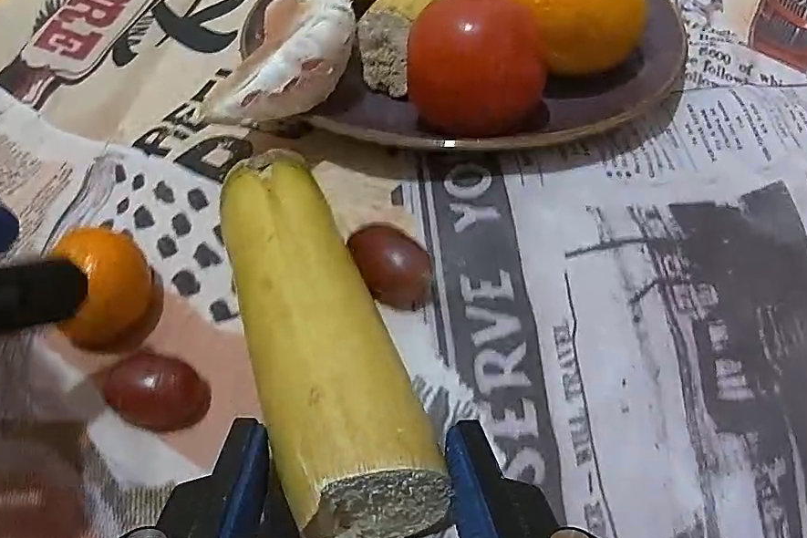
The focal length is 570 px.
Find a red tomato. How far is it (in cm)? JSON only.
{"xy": [476, 56], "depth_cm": 15.3}
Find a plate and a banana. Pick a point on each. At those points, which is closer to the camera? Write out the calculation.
Plate: pixel (587, 106), depth ≈ 18.0 cm
Banana: pixel (355, 443), depth ≈ 10.2 cm
Depths: 10.2 < 18.0
Closer: banana
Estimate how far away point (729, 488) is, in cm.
11.7
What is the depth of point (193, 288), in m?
0.176
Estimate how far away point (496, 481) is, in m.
0.091
